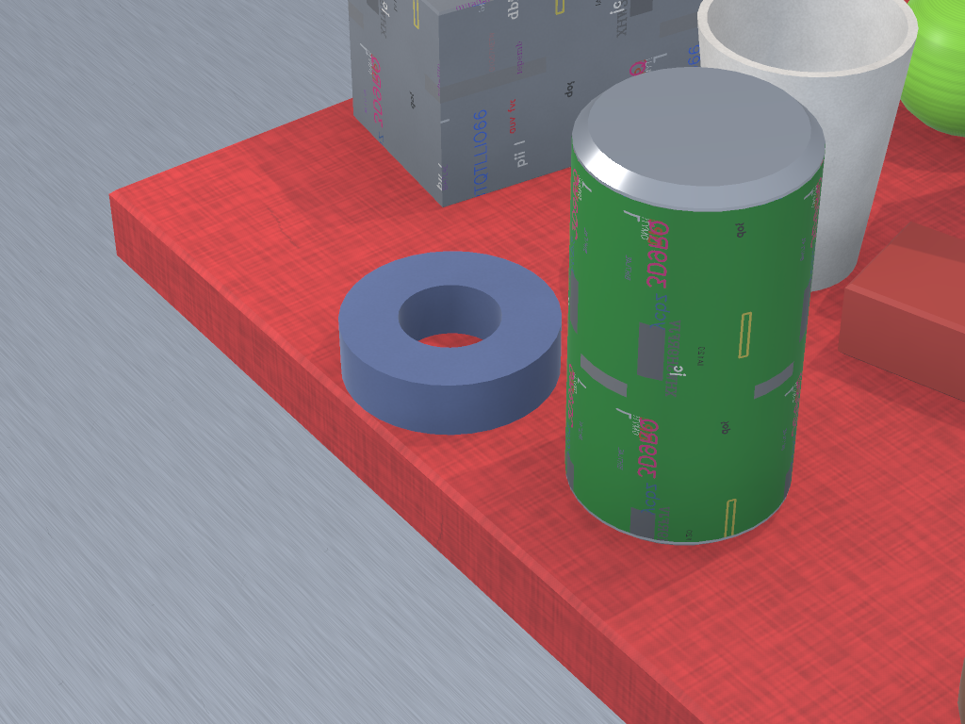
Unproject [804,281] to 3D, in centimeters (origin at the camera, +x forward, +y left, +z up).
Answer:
(60.2, -8.5, 2.1)

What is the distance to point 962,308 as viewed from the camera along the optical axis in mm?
685

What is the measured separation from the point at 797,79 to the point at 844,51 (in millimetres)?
64

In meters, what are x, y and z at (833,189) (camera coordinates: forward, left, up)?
(0.709, -0.109, 0.054)

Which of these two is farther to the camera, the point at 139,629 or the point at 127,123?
the point at 127,123

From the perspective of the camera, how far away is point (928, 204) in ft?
2.552

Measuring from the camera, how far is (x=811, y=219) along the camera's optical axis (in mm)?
591

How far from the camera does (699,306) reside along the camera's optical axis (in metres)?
0.587

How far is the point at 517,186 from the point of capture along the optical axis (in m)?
0.788

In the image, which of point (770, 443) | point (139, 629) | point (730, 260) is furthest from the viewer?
point (139, 629)

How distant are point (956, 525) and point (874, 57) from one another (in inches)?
6.45

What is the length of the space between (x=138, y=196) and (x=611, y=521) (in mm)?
234

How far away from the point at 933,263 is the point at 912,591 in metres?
0.122

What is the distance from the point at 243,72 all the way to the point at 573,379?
187.7 cm

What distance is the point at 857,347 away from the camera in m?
0.706

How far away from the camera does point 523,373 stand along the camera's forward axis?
67.9 cm

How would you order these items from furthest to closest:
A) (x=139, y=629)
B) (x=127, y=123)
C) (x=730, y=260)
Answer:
(x=127, y=123) → (x=139, y=629) → (x=730, y=260)

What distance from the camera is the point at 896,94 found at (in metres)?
0.699

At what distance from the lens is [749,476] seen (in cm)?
62.9

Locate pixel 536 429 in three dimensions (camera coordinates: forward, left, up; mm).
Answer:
(685, -16, -20)

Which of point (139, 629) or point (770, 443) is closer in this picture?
point (770, 443)

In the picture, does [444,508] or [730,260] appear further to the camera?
[444,508]

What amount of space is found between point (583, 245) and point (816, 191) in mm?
62
